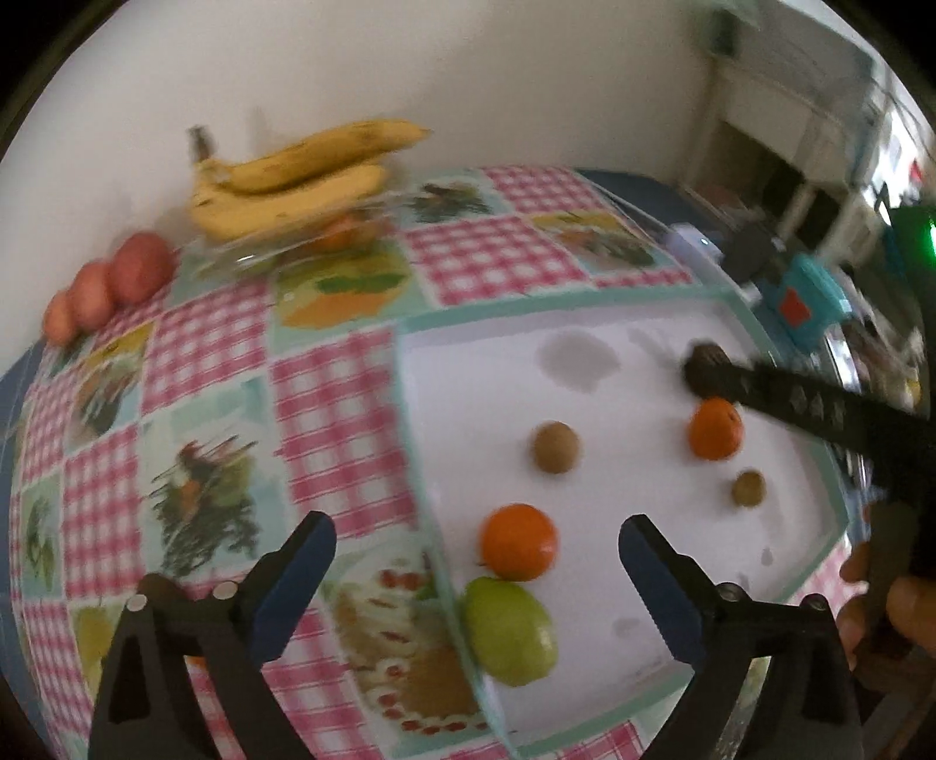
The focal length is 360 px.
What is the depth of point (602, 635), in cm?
14.6
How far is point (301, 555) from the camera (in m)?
0.083
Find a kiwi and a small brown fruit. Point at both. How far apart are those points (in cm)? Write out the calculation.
Kiwi: at (556, 448), depth ≈ 17.0 cm
Small brown fruit: at (747, 489), depth ≈ 17.0 cm
Difference across the image ≈ 13.2 cm
Depth difference = 17.0 - 17.0 = 0.0 cm
Distance = sqrt(difference across the image^2 + depth difference^2) = sqrt(13.2^2 + 0.0^2) = 13.2 cm
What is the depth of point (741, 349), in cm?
24.9
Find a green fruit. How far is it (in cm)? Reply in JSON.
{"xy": [509, 632], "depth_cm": 11.8}
